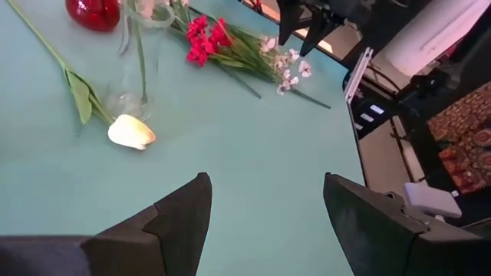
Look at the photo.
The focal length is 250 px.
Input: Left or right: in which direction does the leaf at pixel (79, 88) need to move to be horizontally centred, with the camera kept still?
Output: right
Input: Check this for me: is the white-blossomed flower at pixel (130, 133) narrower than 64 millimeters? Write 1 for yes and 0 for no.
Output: 1
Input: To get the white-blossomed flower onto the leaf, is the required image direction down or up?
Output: up
